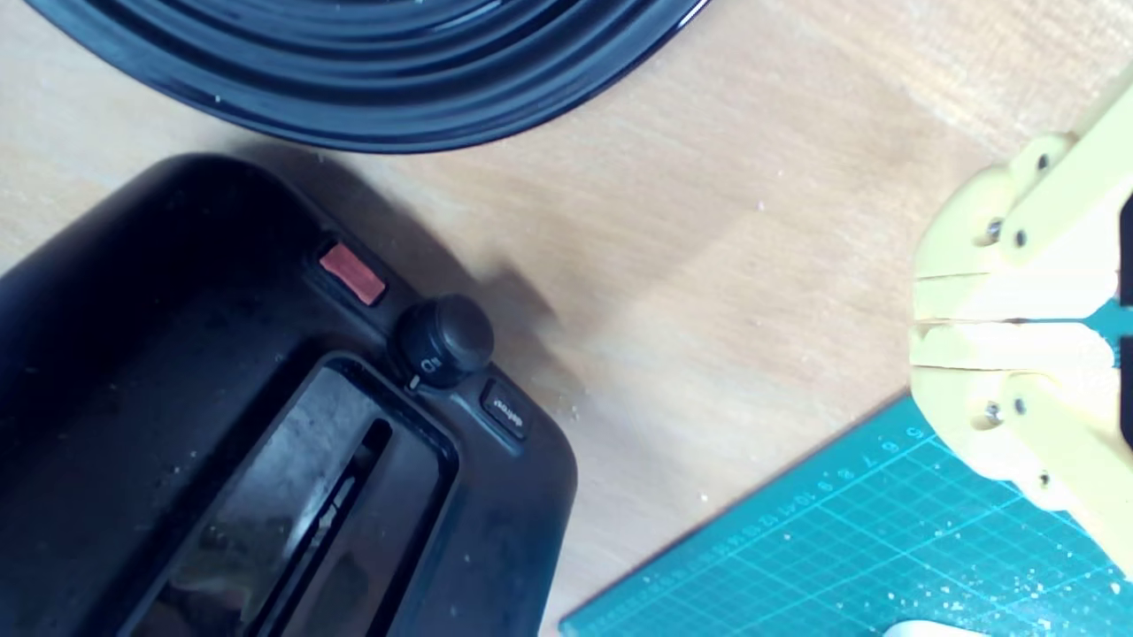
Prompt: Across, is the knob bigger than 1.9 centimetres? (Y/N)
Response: Y

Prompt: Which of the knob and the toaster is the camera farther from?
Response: the knob

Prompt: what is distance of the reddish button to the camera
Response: 26.7 centimetres

